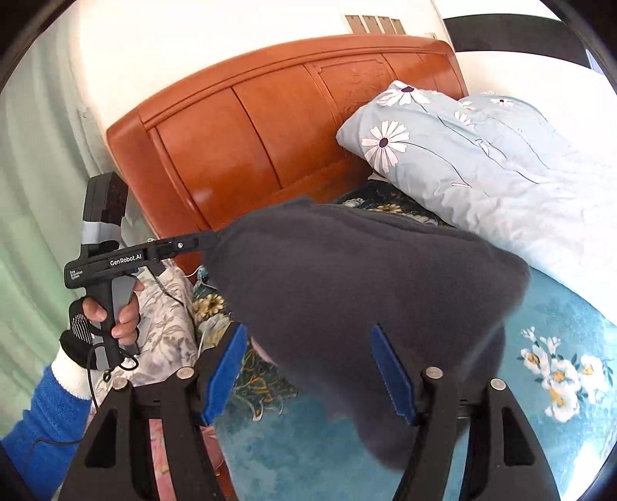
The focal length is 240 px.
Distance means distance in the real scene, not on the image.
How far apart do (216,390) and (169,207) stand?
2.349 ft

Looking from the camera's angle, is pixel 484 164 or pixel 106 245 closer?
pixel 106 245

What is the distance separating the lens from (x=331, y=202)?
839 millimetres

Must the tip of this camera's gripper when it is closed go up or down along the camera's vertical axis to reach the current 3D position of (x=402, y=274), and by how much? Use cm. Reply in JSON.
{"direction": "up", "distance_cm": 2.8}

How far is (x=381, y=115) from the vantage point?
1.925ft

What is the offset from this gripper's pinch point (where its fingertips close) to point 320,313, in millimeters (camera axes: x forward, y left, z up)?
(67, -10, -4)

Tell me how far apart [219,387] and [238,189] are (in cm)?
69.7

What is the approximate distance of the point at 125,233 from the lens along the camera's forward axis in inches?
27.20

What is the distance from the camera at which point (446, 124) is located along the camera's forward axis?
1.733 ft

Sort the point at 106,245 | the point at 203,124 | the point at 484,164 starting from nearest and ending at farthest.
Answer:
the point at 106,245, the point at 484,164, the point at 203,124

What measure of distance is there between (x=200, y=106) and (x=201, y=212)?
0.34 metres

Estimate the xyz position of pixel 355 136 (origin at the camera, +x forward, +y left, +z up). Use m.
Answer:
(0.618, -0.144, 0.380)

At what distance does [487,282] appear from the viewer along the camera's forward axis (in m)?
0.15

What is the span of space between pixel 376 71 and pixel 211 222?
0.86 meters

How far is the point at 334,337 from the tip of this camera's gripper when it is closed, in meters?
0.05

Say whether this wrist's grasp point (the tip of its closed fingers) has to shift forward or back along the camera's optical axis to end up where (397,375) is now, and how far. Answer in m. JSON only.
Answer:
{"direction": "back", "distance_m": 0.048}

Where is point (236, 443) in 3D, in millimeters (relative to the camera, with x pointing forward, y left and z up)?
(301, 118, -299)

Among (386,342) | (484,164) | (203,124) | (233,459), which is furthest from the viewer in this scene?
(203,124)

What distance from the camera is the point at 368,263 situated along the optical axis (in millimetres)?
217

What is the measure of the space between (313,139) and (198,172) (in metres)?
0.38

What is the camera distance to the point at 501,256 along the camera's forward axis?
0.562 ft

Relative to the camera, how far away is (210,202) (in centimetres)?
66.8

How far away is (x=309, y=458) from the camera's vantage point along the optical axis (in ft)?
0.84

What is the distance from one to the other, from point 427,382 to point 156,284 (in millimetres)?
778

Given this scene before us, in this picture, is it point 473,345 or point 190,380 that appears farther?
point 473,345

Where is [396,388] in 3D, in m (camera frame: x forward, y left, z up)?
(0.079, -0.035, -0.049)

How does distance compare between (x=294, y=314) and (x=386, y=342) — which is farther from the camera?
(x=294, y=314)
